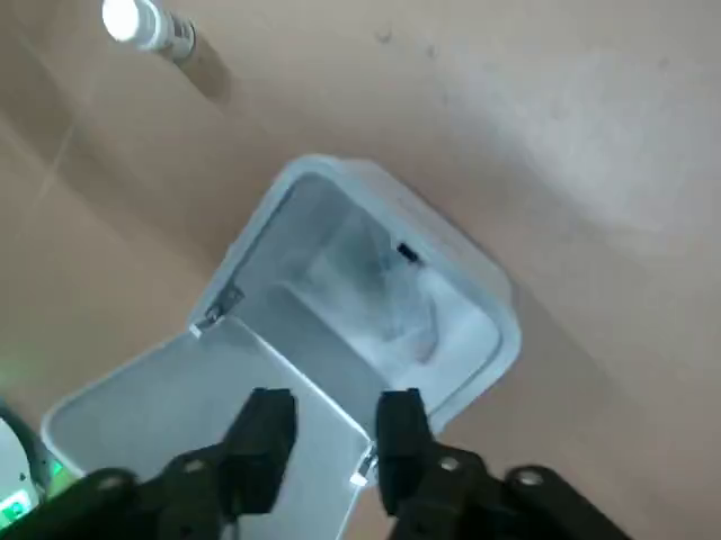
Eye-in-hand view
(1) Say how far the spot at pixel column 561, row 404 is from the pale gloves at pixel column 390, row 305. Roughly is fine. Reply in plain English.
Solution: It comes to 148 mm.
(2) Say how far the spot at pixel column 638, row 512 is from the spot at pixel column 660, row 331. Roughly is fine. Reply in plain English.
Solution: It comes to 147 mm.
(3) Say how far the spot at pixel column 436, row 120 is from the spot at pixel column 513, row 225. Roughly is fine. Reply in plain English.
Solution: It comes to 91 mm.
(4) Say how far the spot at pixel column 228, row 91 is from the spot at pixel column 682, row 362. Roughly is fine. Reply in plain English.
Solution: It comes to 387 mm.
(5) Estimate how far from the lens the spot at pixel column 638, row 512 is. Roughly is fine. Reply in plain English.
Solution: Estimated at 328 mm.
